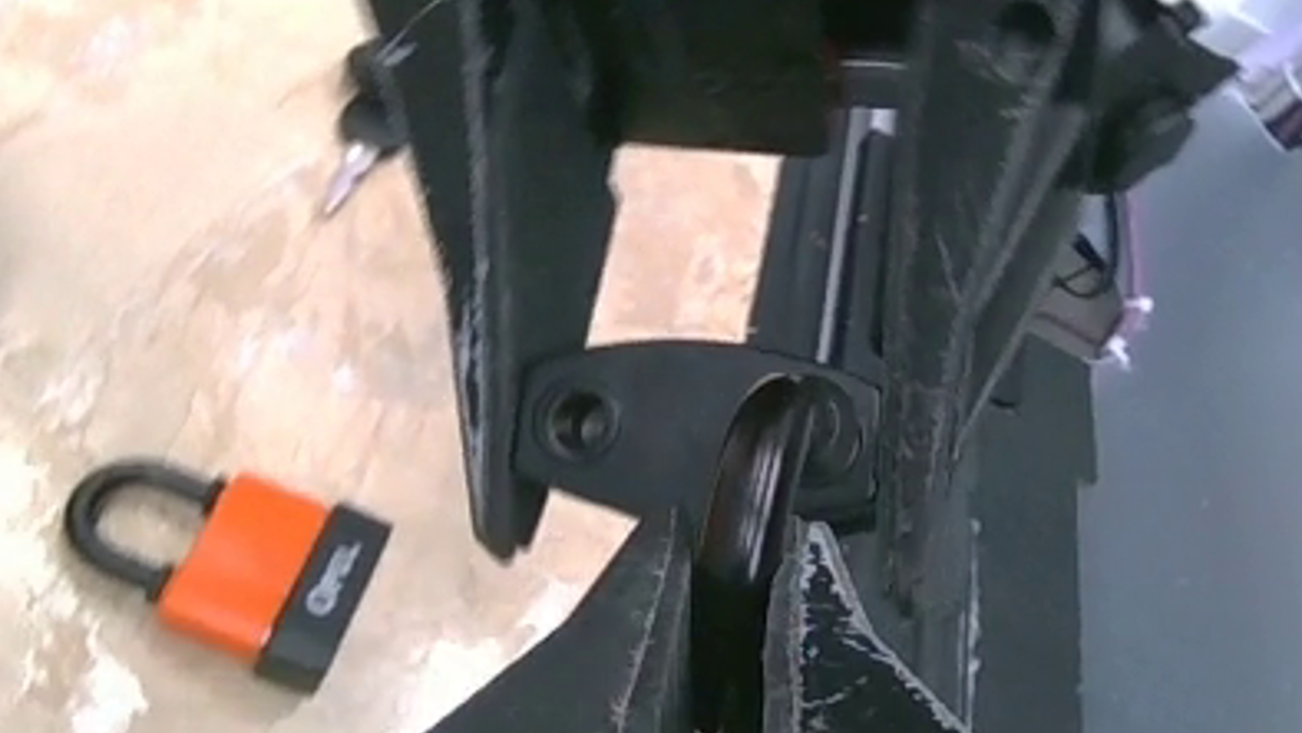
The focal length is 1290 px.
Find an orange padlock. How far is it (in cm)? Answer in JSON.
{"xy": [242, 559], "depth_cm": 30.7}
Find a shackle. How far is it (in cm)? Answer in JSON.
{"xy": [761, 437], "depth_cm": 15.0}
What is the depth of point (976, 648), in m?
0.443
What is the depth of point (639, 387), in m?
0.181
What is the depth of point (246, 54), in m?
0.415
